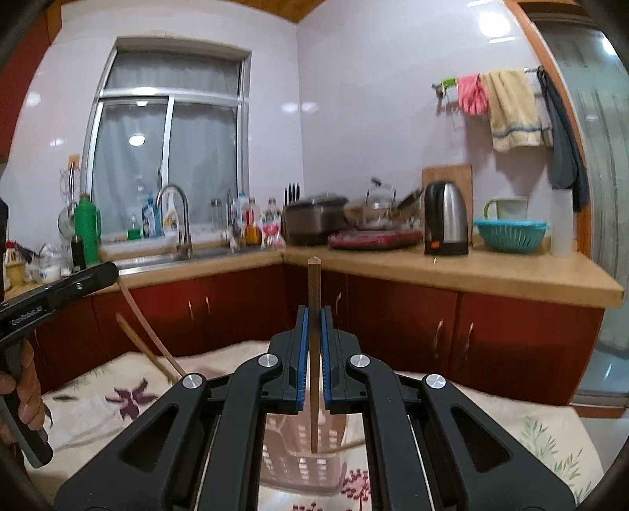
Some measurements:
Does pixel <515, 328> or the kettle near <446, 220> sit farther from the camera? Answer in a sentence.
The kettle near <446, 220> is farther.
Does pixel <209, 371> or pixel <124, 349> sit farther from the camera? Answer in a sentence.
Pixel <124, 349> is farther.
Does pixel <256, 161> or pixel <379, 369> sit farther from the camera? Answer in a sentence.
Pixel <256, 161> is farther.
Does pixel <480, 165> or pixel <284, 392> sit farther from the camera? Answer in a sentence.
Pixel <480, 165> is farther.
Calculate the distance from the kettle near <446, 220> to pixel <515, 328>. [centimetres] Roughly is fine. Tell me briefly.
roughly 37 centimetres
